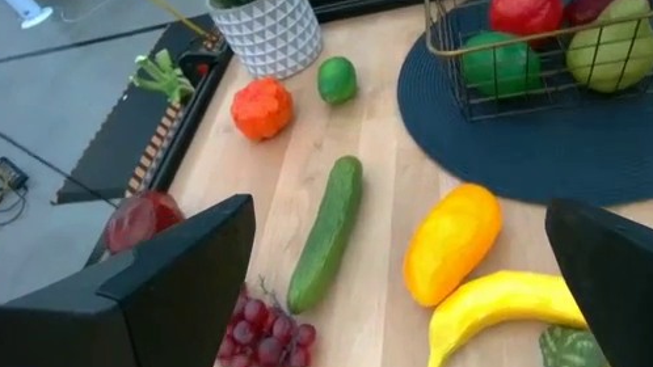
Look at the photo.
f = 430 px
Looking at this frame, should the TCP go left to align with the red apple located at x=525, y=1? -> No
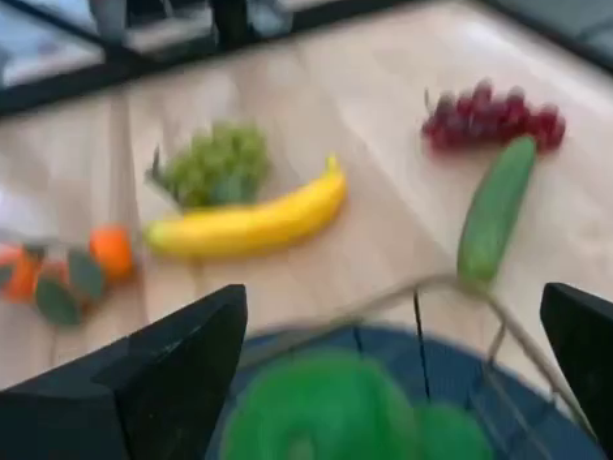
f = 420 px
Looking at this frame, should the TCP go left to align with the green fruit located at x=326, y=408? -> Yes
